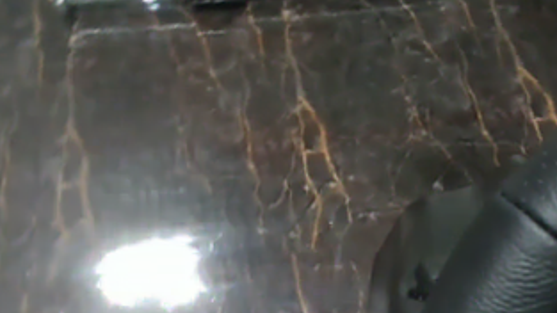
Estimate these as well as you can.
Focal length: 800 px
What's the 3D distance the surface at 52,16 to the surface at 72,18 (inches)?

0.6 inches

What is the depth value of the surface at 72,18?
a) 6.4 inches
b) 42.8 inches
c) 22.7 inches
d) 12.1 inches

c) 22.7 inches

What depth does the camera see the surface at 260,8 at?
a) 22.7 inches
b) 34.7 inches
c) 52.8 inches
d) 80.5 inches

a) 22.7 inches

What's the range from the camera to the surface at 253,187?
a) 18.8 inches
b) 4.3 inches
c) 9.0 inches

a) 18.8 inches

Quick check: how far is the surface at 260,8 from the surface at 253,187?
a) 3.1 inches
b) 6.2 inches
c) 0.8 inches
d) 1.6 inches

b) 6.2 inches

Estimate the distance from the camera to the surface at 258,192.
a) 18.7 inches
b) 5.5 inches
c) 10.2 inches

a) 18.7 inches

